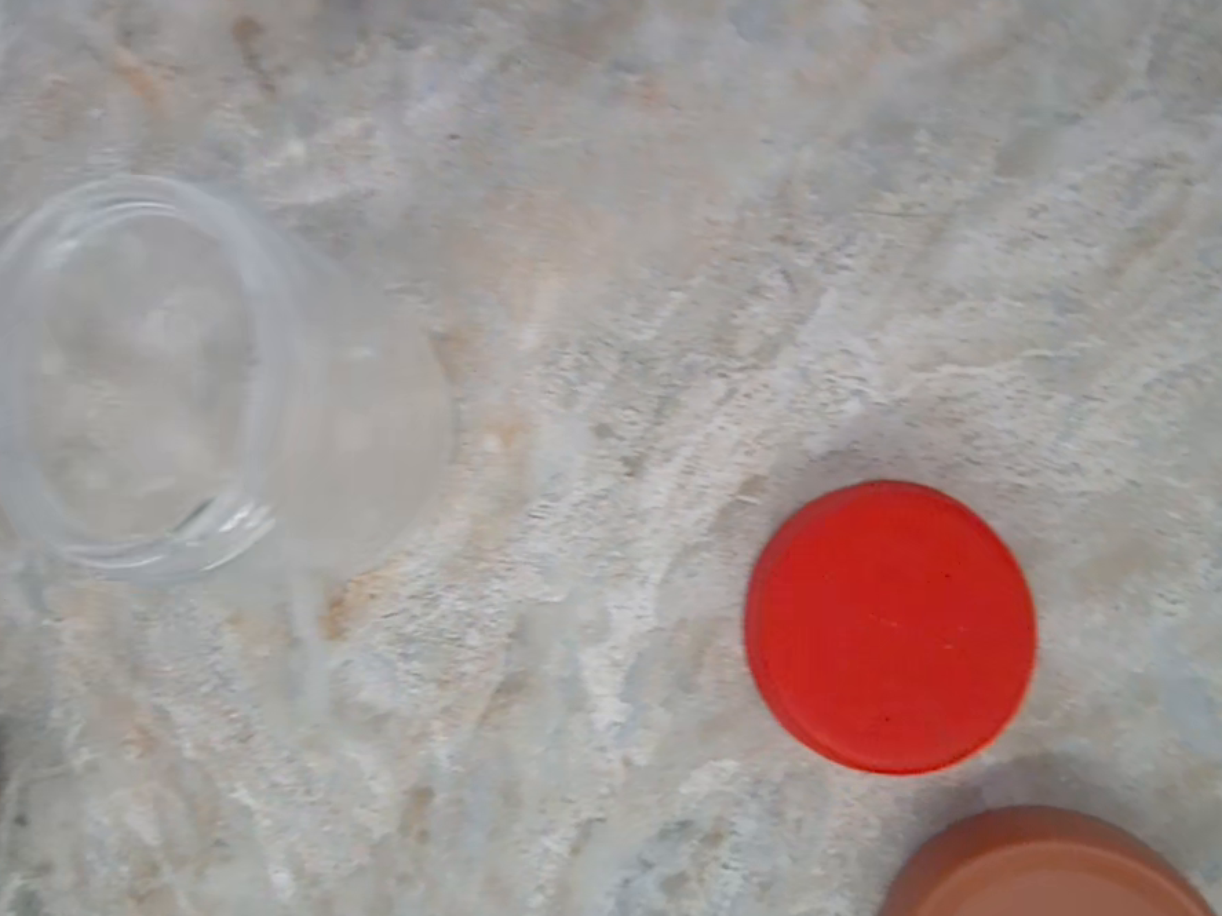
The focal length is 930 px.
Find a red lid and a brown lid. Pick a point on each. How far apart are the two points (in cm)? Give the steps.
Red lid: at (886, 605), depth ≈ 22.6 cm
Brown lid: at (1033, 909), depth ≈ 22.4 cm
Difference in the image plane ≈ 7.7 cm
Depth difference = 22.6 − 22.4 = 0.2 cm
Total distance = √(difference in the image plane² + depth difference²) = √(7.7² + 0.2²) = 7.7 cm
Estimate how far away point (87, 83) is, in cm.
32.4
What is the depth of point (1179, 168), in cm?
24.1
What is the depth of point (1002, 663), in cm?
21.9
